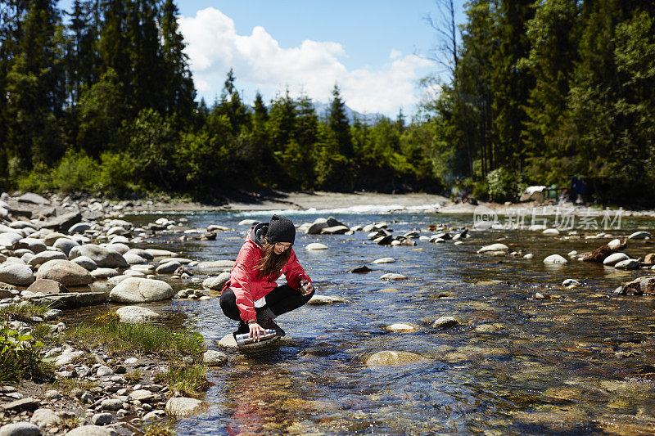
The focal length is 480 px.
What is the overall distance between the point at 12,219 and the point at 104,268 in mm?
14380

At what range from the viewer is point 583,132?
30.2 m

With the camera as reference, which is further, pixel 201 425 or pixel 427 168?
pixel 427 168

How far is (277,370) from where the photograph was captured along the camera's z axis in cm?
460

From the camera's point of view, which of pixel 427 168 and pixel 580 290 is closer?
pixel 580 290

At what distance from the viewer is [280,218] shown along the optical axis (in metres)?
4.84

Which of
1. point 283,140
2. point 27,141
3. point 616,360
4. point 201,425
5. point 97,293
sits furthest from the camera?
point 283,140

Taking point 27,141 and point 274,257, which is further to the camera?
point 27,141

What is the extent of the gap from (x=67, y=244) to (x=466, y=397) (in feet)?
33.3

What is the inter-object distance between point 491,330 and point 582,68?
2971 centimetres

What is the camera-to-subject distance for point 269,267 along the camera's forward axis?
16.6 ft

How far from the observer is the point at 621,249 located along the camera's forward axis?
12.3 m

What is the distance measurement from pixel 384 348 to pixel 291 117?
6402 cm

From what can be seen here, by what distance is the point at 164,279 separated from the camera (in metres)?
9.59

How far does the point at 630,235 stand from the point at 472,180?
26439 millimetres

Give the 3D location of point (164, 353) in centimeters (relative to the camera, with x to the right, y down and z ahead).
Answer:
(-162, 135, 477)

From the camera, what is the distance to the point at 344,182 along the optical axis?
6738 centimetres

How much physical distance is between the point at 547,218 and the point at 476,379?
26.2 meters

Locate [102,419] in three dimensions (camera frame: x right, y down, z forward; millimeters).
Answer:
(-1519, 1361, 3240)

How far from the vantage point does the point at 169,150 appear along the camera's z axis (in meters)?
46.1

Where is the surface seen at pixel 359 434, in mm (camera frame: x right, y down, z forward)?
(218, 1464, 3236)

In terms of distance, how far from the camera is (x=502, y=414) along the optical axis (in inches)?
139

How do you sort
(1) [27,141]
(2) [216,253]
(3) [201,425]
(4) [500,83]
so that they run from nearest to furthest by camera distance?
(3) [201,425], (2) [216,253], (4) [500,83], (1) [27,141]
